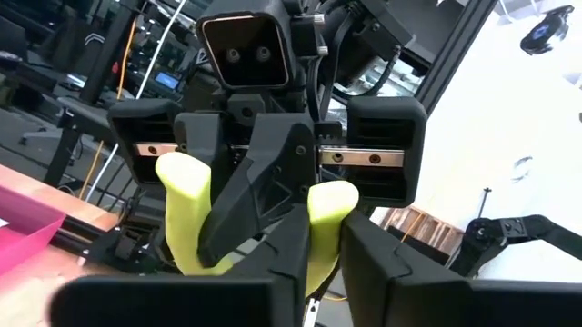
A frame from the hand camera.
1. What's the depth to pixel 85,204? A rough figure will do. Say it as you would aloud.
six hundred ninety-two millimetres
2. What's the depth to pixel 363,115? A rough figure will do. Say it as you would aloud.
one hundred fifty-four millimetres
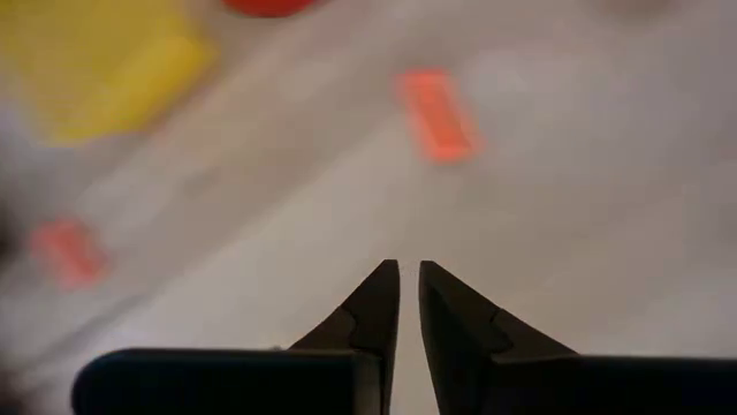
3. What's the depth to pixel 525,258? A rough figure will do. Say it as you would aloud.
two hundred forty-seven millimetres
4. What's the depth to pixel 165,28? A rough figure will do. Say it as you would aloud.
two hundred sixty-seven millimetres
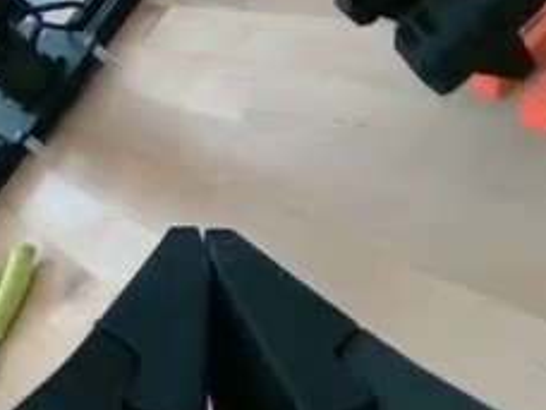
5. What's the depth to pixel 96,248? A rough figure will do. Say it as you would aloud.
five hundred sixty millimetres
6. What's the depth to pixel 537,408? A rough figure will do. Say it as you would aloud.
three hundred twenty-eight millimetres
